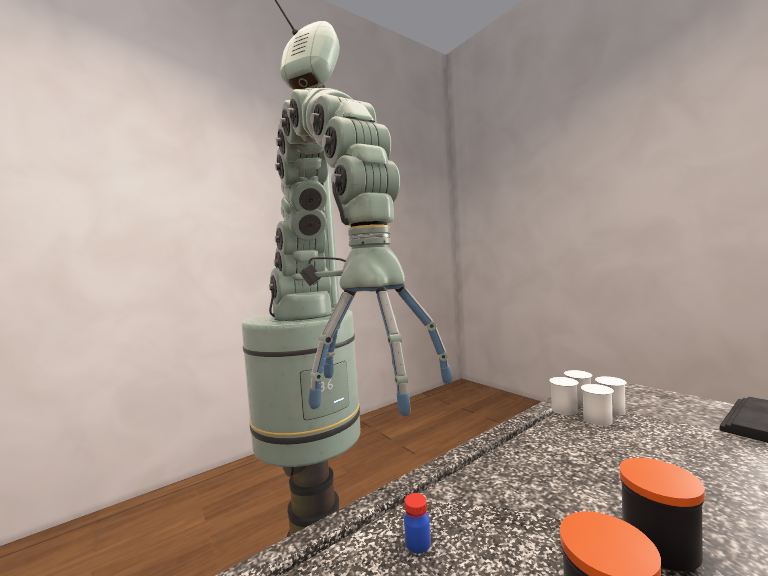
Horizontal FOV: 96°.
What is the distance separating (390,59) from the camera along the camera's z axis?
3040 mm

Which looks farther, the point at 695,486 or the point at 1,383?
the point at 1,383

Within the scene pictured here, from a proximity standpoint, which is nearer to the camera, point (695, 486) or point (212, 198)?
point (695, 486)

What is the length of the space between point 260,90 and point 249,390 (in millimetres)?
2279

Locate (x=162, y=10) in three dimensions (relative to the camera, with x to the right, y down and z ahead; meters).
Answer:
(-1.307, -1.637, 2.037)

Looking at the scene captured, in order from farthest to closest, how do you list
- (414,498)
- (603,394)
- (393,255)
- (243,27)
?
(243,27) → (603,394) → (414,498) → (393,255)

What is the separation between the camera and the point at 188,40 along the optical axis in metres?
2.119

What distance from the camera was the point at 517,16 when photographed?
2825mm

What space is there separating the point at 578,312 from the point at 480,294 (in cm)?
91.7

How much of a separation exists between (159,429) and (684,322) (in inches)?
128.54

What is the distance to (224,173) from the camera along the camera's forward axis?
225.1 cm

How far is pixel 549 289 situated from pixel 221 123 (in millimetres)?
2693

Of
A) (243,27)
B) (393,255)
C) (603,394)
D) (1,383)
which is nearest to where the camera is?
(393,255)

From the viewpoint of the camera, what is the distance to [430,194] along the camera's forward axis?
335.2 centimetres

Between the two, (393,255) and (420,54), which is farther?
(420,54)

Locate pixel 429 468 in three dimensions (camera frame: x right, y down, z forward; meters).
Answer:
(0.116, 0.459, 0.877)

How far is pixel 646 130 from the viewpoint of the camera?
7.249 feet

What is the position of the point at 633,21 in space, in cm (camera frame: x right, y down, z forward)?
(159.9, -170.8, 221.4)

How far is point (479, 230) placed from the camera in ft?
10.868

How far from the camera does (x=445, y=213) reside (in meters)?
3.479

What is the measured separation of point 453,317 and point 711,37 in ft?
8.585

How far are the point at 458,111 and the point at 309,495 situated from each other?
3.492m

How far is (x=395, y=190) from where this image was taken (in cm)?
47.9
